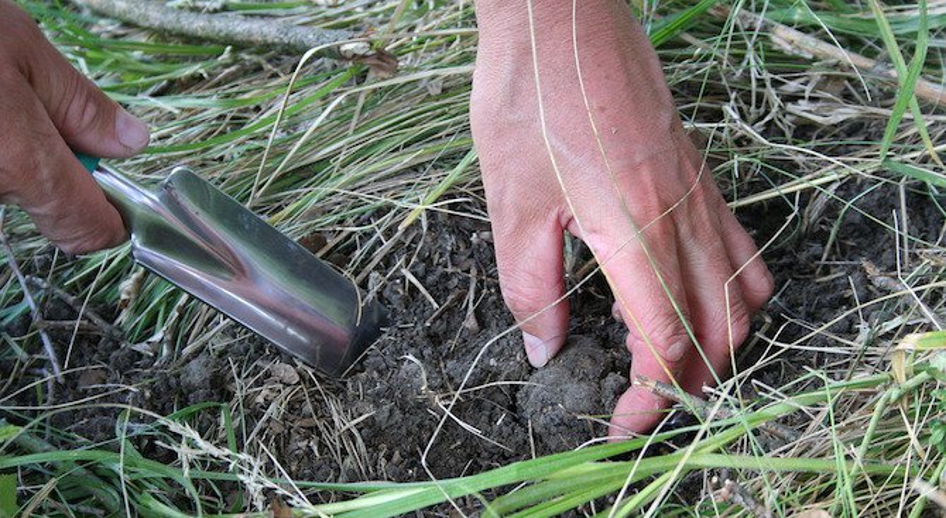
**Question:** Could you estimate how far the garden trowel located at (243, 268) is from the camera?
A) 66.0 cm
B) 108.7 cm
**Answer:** A)

